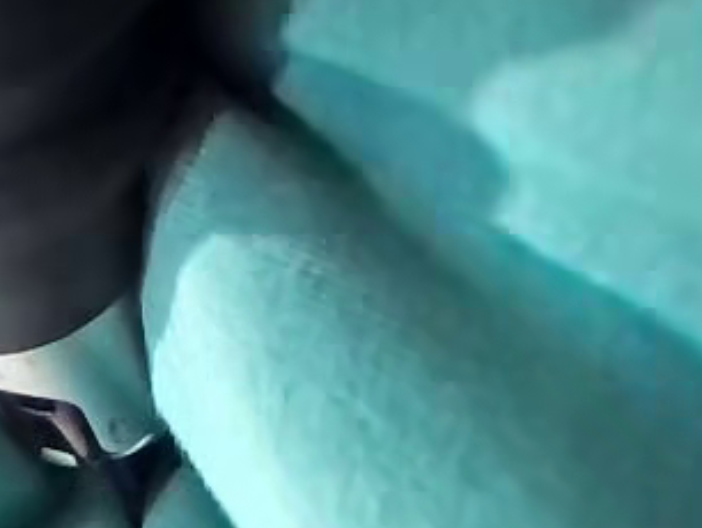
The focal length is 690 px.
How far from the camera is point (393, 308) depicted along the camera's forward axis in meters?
0.06

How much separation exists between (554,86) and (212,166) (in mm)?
28

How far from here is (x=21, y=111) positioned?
5.9 cm

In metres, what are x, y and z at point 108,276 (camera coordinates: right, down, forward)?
(-0.025, 0.001, 0.070)

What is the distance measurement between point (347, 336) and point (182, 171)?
0.89 inches

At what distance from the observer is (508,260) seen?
0.06 metres

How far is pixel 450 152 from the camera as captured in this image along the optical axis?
58mm

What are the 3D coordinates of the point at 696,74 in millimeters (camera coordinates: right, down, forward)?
(23, -13, 52)

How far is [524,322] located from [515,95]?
0.02 meters

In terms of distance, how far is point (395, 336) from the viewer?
5.4cm

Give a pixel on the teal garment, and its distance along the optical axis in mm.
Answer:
(583, 338), 55 mm

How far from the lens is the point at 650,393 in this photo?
0.176 feet

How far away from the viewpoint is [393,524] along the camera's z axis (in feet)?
0.17

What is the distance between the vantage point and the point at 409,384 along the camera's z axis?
0.05m

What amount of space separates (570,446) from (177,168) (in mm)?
39
